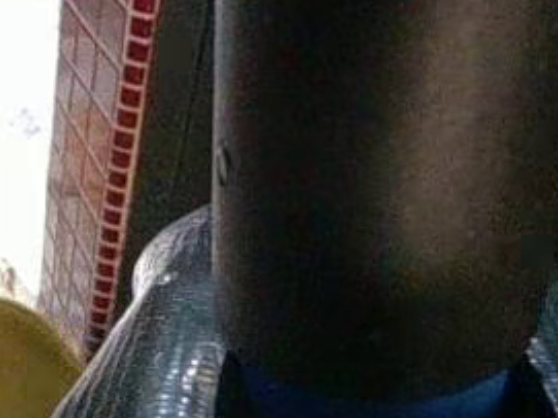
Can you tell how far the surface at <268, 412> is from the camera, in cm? 6.3 cm
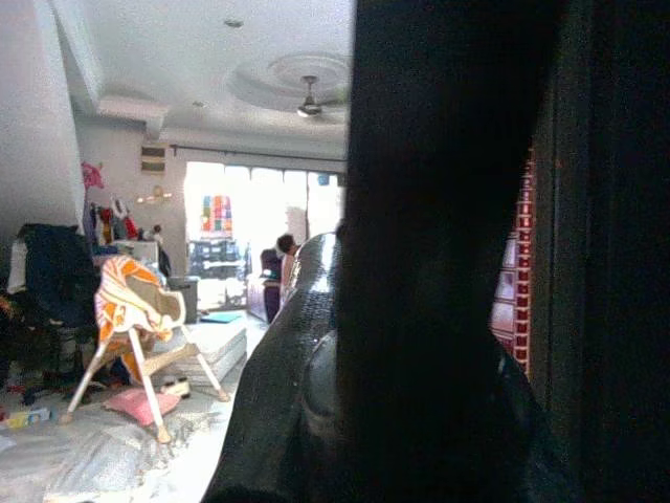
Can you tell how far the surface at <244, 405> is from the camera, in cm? 6.0 cm
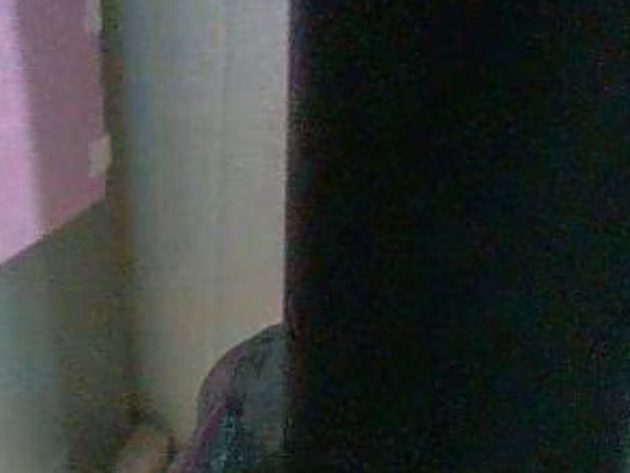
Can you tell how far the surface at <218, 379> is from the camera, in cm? 7.6 cm
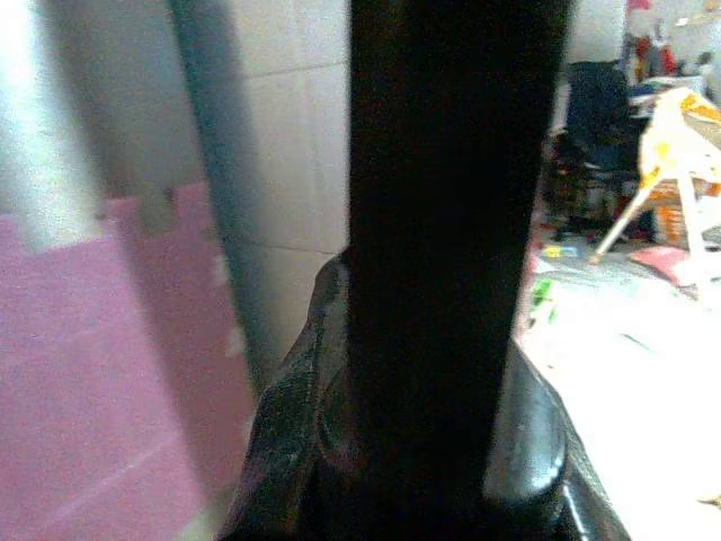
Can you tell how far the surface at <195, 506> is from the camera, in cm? 58.5 cm
